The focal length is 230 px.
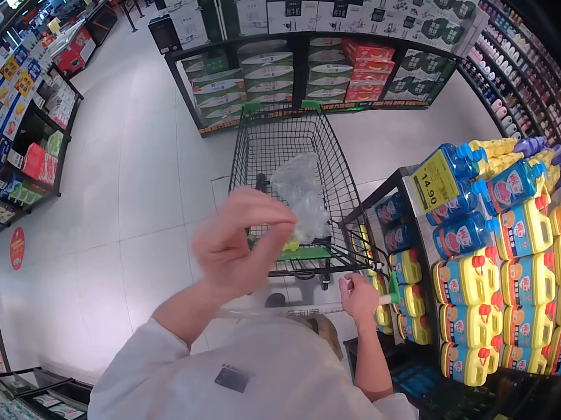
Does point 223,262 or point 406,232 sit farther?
point 406,232

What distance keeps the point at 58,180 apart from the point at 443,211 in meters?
3.256

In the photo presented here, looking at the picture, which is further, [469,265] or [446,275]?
[446,275]

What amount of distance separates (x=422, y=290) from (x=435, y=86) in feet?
6.854

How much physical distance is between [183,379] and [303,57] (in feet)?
5.458

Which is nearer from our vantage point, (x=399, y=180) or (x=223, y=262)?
(x=223, y=262)

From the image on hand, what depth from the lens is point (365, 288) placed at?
498 mm

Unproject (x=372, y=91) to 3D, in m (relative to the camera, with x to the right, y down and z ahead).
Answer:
(0.822, -1.029, 1.662)

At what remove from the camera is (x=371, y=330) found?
17.28 inches

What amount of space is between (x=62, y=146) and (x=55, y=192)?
624mm

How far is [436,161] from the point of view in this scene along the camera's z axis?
0.546 m

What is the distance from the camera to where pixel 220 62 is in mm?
1248

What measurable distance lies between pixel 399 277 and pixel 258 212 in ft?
3.088

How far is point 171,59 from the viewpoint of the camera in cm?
94.6

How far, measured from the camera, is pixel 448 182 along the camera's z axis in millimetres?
510

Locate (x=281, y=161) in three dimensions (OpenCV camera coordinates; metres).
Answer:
(0.005, -0.255, 1.178)

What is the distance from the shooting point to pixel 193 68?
5.023ft

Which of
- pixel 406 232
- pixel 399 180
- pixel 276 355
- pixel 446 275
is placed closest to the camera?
pixel 276 355

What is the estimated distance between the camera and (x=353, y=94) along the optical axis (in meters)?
1.651

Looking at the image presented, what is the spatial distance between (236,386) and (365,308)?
38.3 cm

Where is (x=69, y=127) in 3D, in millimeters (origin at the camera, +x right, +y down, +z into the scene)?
(-2697, -1136, 1801)

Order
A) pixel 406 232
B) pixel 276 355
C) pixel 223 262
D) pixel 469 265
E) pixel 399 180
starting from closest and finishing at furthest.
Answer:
pixel 223 262
pixel 276 355
pixel 469 265
pixel 399 180
pixel 406 232

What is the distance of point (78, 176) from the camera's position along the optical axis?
170.0 centimetres
